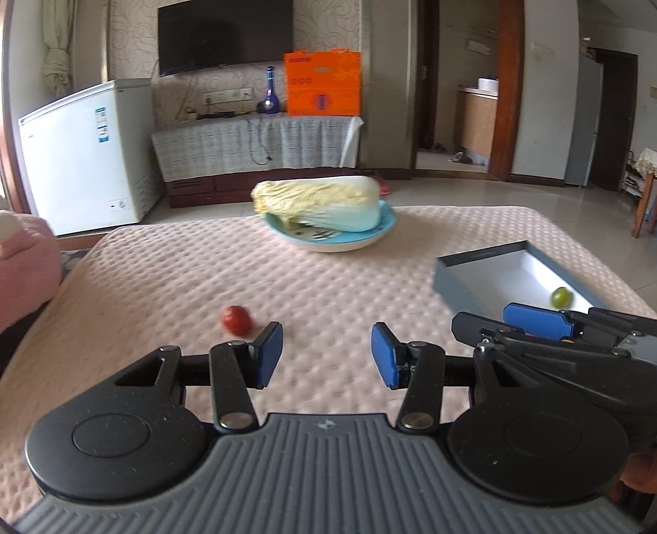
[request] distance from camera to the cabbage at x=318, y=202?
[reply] It's 44.0 cm away.
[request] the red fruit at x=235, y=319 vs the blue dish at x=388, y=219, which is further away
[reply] The farther one is the blue dish.
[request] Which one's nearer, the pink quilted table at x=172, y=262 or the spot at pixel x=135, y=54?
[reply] Pretty sure it's the pink quilted table at x=172, y=262.
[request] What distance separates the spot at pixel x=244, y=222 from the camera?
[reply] Looks like 51.6 cm.
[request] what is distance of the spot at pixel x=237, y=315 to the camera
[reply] Close to 28.8 cm.
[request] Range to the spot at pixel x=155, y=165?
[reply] The depth is 176.5 cm.
